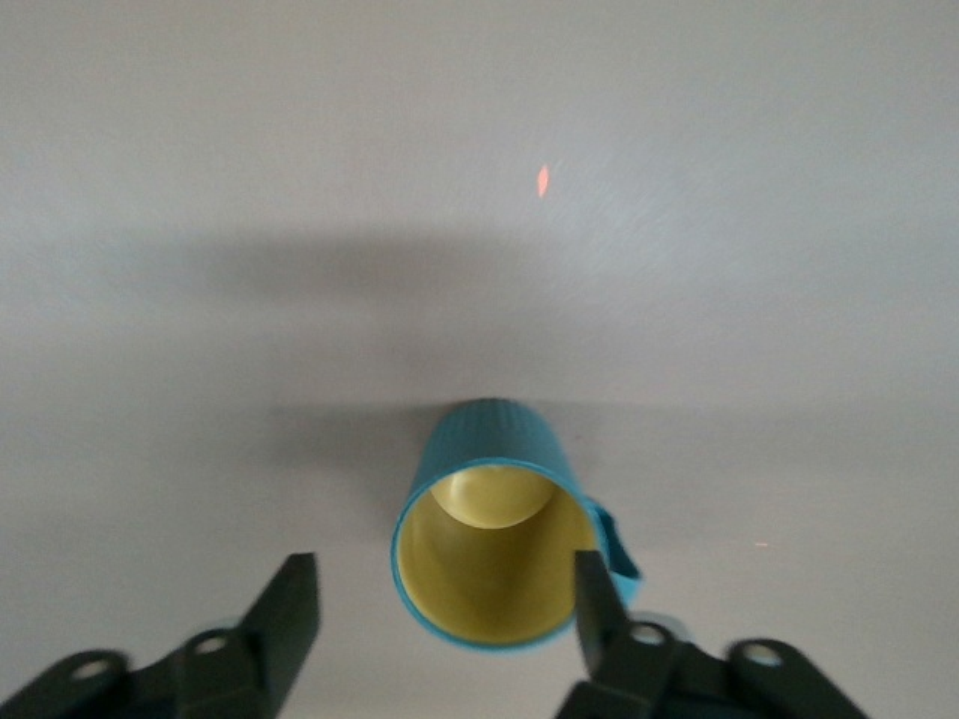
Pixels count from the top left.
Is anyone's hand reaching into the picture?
No, there isn't.
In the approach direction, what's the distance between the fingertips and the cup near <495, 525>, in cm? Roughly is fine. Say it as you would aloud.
Fourteen centimetres
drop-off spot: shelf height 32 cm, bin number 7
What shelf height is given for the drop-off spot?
The shelf height is 32 cm.
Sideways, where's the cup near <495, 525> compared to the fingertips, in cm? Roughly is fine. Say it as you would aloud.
Two centimetres to the right
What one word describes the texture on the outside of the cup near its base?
Ridged
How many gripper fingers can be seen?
There are two gripper fingers.
